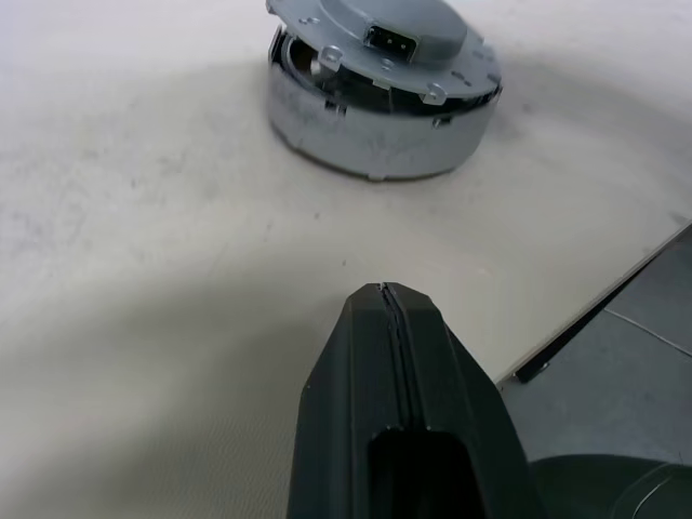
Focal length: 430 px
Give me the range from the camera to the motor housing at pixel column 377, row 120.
Maybe 135 mm.
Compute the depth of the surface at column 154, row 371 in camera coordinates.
Somewhere near 97 mm.
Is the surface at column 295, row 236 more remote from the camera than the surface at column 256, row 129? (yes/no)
No
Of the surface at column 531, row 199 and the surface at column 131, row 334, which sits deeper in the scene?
The surface at column 531, row 199 is more distant.
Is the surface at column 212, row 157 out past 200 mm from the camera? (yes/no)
No
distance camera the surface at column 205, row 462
Around 86 mm.
